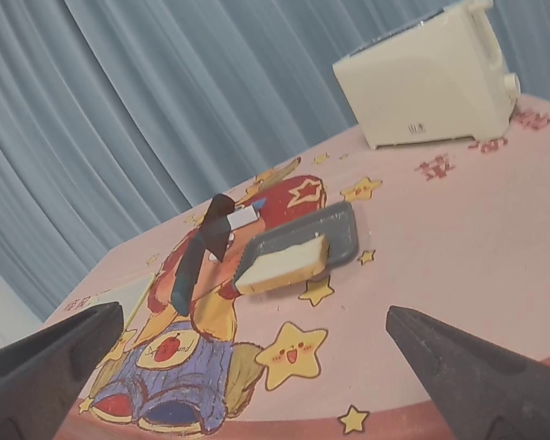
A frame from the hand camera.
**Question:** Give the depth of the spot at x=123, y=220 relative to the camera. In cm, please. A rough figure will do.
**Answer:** Around 155cm.

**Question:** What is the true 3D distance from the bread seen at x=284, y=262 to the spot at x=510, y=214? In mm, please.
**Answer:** It's about 215mm.

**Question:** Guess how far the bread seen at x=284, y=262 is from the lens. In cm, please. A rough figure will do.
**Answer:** About 29cm.

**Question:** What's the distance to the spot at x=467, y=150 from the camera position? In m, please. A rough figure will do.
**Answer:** 0.30m, roughly.

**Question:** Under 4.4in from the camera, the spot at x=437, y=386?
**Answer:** Yes

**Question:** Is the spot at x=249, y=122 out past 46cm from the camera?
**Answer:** Yes

